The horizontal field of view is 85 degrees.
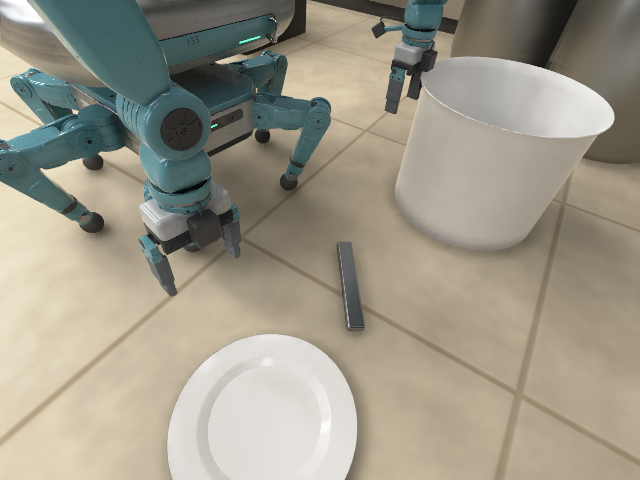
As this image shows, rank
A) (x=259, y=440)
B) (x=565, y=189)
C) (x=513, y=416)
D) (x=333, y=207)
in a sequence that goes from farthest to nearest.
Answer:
1. (x=565, y=189)
2. (x=333, y=207)
3. (x=513, y=416)
4. (x=259, y=440)

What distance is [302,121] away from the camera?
2.498 ft

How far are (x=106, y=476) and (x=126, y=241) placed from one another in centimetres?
45.6

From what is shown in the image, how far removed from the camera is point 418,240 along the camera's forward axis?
82.6cm

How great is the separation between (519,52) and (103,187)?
147.9cm

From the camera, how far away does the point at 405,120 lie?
1238 mm

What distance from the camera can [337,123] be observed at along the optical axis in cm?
119.3

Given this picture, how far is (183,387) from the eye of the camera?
548 mm

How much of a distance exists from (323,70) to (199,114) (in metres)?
1.336

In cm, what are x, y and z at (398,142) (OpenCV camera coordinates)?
(25.6, -31.8, 113.1)

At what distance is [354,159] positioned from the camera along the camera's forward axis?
104.7 cm

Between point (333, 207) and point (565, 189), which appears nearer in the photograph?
point (333, 207)

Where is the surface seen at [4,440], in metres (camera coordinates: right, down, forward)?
(-0.452, 0.287, 0.497)

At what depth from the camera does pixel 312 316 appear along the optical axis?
2.189 feet

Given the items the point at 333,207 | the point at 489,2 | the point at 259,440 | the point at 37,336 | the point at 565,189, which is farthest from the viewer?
the point at 489,2

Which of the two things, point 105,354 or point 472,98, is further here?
point 472,98

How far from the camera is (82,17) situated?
23.6 centimetres

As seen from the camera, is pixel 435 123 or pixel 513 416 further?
pixel 435 123

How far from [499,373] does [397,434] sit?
0.725 ft

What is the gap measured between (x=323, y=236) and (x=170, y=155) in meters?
0.511

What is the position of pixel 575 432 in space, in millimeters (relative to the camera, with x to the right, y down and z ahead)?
(406, 306, 551)

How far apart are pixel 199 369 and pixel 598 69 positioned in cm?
127.6

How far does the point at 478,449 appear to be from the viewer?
0.526 metres
